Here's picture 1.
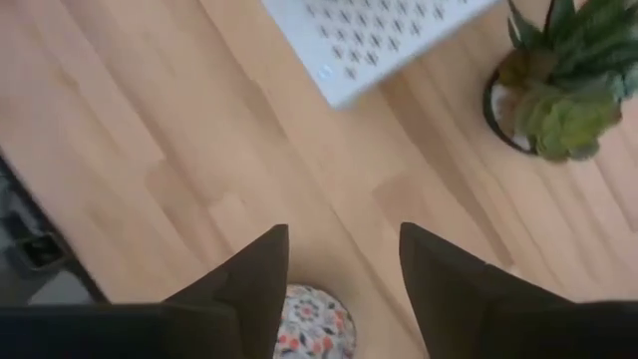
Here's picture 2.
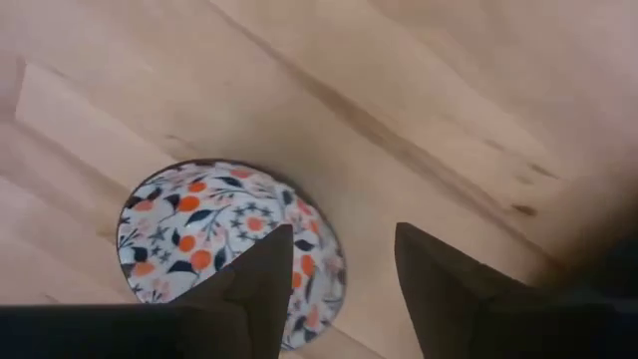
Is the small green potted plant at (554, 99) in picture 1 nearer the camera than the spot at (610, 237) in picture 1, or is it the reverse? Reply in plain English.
The small green potted plant at (554, 99) in picture 1 is the nearer one.
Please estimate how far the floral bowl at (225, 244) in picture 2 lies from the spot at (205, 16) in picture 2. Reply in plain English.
About 13.0 cm.
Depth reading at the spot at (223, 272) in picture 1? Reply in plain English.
7.0 cm or so.
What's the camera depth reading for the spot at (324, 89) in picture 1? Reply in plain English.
Estimated at 21.6 cm.
